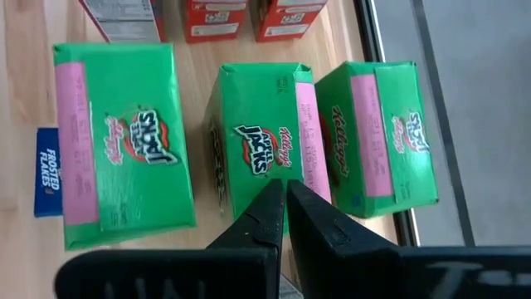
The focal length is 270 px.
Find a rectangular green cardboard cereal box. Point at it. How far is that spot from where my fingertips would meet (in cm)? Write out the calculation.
Where the fingertips would meet: pixel (289, 195), depth ≈ 10.9 cm
Rectangular green cardboard cereal box: pixel (128, 202), depth ≈ 9.3 cm
Forward = object depth − fingertip depth = 9.3 − 10.9 = -1.6 cm
Right of the fingertips ≈ -5.7 cm
Down from the fingertips ≈ 0.0 cm
Total distance = √(forward² + right² + down²) = √((-1.6)² + (-5.7)² + 0.0²) = 5.9 cm
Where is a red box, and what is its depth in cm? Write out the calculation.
Position in the image: (214, 17)
Edges: (185, 21), (242, 21)
Apparent span = 242 − 185 = 57 px
Actual span ≈ 4.2 cm
Depth = focal length × actual span / apparent span = 270 × 4.2 / 57 = 19.9 cm
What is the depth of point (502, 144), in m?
1.593
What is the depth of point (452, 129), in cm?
151.7
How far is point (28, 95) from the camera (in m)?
0.318
